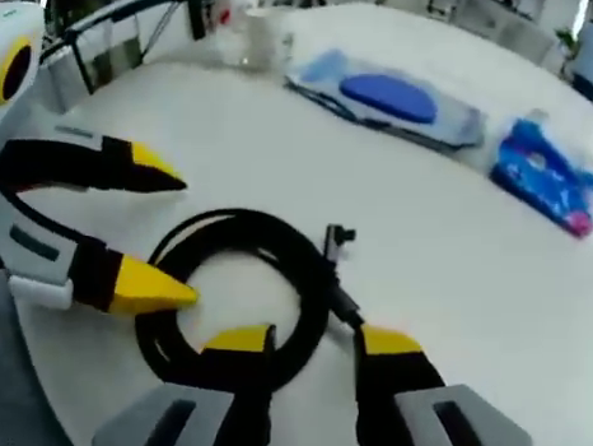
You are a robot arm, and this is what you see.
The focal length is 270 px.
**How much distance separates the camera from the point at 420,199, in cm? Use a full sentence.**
From where the picture was taken, the point at 420,199 is about 17.8 cm away.

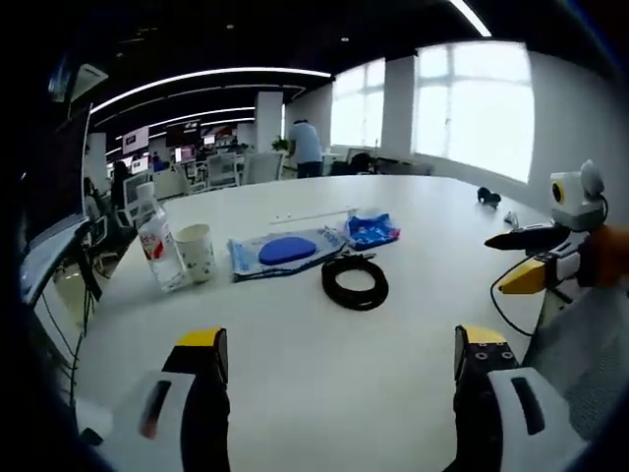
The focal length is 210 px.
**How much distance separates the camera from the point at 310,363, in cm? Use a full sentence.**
From where the picture was taken, the point at 310,363 is about 19.3 cm away.

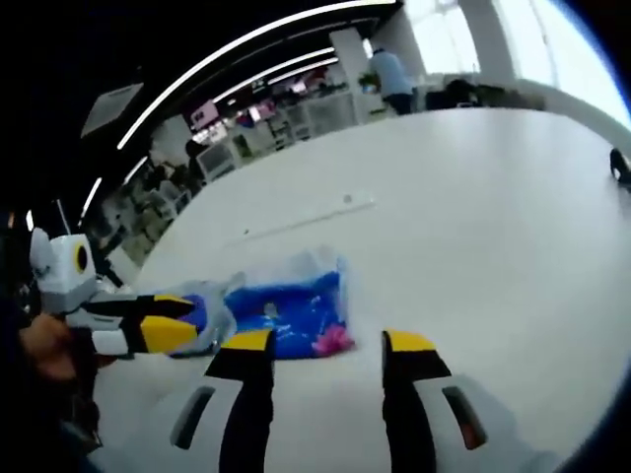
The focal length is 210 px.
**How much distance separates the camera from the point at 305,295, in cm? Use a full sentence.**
From where the picture was taken, the point at 305,295 is about 19.6 cm away.

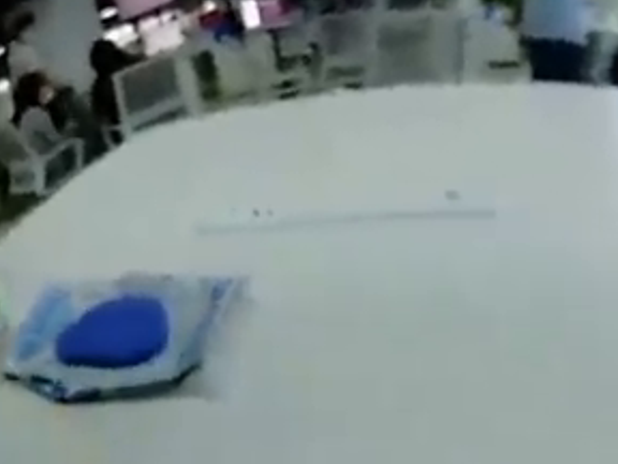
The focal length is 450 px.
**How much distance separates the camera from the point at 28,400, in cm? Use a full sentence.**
From where the picture was taken, the point at 28,400 is about 28.7 cm away.

